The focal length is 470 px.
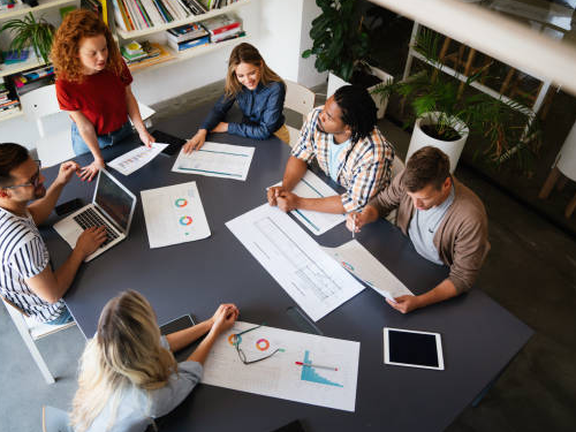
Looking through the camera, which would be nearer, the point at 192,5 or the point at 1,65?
the point at 1,65

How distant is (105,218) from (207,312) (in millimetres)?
703

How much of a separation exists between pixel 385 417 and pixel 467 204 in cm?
89

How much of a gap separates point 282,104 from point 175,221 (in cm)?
100

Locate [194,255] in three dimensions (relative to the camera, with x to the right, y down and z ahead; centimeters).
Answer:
(-40, 17, 199)

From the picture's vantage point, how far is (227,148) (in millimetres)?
2547

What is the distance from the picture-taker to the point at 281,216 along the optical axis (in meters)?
2.17

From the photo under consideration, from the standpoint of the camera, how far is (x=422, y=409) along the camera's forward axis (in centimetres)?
157

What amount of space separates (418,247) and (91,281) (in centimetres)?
141

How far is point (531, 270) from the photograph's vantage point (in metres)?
3.11

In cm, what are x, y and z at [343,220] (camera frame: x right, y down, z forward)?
(26, 2, 216)

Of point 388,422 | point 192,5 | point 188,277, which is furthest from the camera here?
point 192,5

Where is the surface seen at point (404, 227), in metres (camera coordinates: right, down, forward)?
(0.55, 0.05, 2.19)

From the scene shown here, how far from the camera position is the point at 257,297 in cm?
185

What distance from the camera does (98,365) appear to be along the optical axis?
4.46 feet

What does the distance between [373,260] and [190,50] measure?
3.00m

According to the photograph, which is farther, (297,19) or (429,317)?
(297,19)

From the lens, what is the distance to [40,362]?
7.77ft

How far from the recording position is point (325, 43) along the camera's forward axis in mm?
3845

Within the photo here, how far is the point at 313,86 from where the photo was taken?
4721 mm

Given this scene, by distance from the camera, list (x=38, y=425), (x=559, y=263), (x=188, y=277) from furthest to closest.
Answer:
1. (x=559, y=263)
2. (x=38, y=425)
3. (x=188, y=277)

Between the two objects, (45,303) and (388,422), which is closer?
(388,422)

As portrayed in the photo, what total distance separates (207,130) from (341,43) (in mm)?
1687
